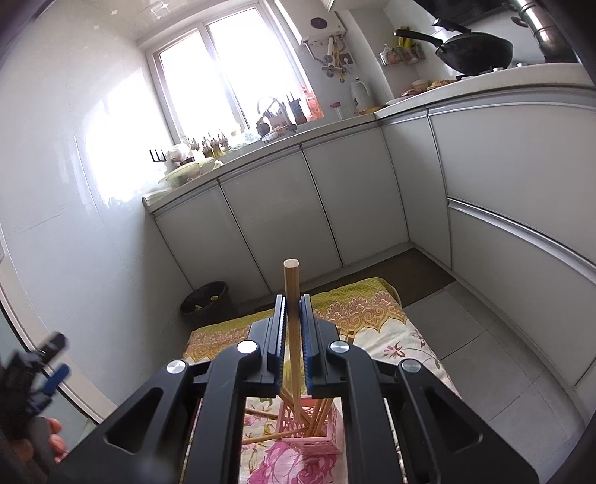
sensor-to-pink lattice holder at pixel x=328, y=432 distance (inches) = 8.3
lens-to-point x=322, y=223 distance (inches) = 42.6
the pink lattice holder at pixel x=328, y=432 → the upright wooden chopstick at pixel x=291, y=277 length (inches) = 9.3
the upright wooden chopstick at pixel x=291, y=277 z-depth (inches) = 4.5
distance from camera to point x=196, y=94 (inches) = 54.0
